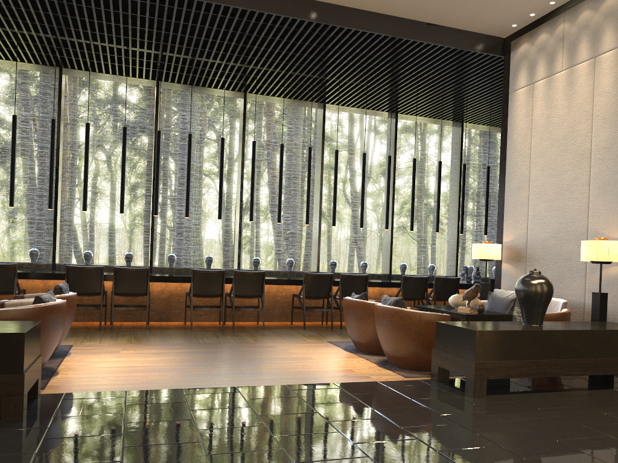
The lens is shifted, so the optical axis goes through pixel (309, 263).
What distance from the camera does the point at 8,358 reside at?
10.2ft

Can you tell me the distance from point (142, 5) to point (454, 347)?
571 cm

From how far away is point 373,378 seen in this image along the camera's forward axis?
4644 millimetres

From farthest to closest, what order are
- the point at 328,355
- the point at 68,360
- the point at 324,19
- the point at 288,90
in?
the point at 288,90 > the point at 324,19 > the point at 328,355 > the point at 68,360

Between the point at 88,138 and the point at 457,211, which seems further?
the point at 457,211

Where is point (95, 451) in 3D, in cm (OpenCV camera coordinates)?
(-107, 95, 268)

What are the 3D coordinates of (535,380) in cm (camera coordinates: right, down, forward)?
(204, 106, 482)

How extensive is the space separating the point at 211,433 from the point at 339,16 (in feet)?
17.9

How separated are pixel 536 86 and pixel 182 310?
5.77m

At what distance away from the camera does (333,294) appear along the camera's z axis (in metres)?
8.45

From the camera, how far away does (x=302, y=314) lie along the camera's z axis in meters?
8.64

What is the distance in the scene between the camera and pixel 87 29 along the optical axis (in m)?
7.24

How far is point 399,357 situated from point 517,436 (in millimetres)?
1911

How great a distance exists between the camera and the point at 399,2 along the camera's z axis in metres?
6.50

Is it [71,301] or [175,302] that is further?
[175,302]

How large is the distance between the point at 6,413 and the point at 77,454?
0.76m

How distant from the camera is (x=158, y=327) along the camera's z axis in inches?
291

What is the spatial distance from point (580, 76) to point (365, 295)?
354 centimetres

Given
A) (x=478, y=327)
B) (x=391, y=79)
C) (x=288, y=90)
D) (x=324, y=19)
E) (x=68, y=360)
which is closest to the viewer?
(x=478, y=327)

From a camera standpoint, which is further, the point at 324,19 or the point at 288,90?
the point at 288,90

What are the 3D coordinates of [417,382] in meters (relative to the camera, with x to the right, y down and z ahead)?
(0.93, 1.02, 4.54)

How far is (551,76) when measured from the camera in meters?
6.55

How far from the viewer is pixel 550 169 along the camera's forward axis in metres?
6.51
